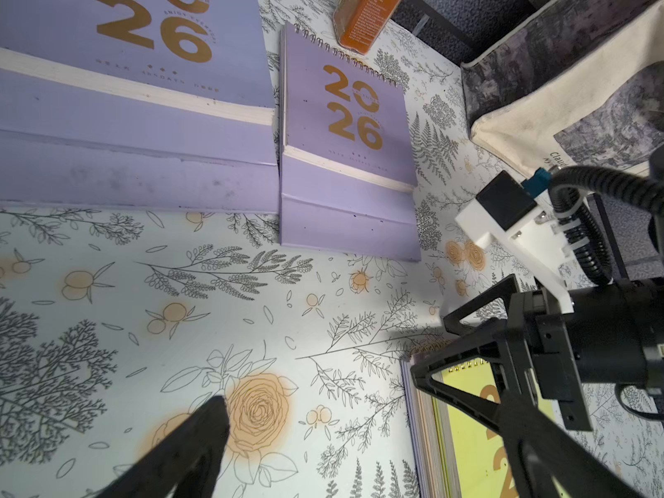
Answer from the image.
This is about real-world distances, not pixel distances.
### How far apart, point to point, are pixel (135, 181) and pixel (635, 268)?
898mm

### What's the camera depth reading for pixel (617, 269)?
587mm

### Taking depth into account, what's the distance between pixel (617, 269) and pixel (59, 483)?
914mm

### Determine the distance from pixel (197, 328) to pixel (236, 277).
38mm

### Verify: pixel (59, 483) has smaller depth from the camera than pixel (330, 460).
Yep

